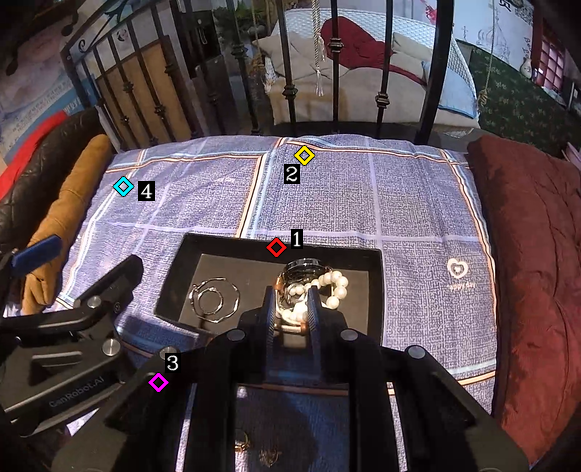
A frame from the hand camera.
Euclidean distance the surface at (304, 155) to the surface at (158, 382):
32.6cm
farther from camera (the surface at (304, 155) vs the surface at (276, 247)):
the surface at (304, 155)
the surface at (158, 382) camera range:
4.8cm
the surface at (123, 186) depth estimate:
34.2cm
